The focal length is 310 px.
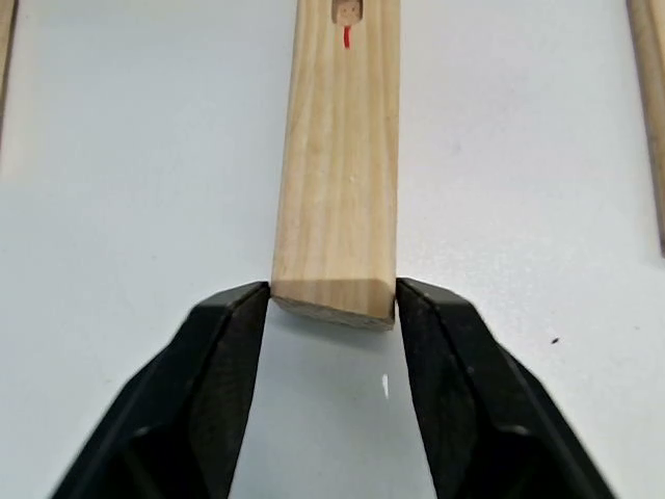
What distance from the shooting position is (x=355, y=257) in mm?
93

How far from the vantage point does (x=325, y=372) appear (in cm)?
10.3

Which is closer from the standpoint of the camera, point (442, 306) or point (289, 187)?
point (442, 306)

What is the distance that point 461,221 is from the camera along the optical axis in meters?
0.11

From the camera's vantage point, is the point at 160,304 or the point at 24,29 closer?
the point at 160,304

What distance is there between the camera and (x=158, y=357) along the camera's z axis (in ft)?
0.20

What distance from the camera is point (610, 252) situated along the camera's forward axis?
10.0 cm

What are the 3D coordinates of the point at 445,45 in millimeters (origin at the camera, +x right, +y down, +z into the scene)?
(44, -86, 121)

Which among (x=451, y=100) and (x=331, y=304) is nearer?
(x=331, y=304)

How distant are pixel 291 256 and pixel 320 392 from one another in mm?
45

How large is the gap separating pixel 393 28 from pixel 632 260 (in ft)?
0.35

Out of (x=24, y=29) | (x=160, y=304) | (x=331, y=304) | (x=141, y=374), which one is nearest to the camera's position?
(x=141, y=374)

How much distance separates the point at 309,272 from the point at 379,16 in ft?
0.30

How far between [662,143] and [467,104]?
0.206ft

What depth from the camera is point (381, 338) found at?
10.4 cm

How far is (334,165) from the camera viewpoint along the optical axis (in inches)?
3.90

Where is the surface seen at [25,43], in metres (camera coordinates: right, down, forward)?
(-0.151, -0.111, 0.150)

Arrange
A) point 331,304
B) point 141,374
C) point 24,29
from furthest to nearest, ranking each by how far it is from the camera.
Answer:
point 24,29, point 331,304, point 141,374

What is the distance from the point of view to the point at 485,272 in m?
0.10

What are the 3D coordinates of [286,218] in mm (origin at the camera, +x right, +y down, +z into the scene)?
(-14, -15, 99)

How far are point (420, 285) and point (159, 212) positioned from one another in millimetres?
101

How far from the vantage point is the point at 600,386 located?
0.305 feet
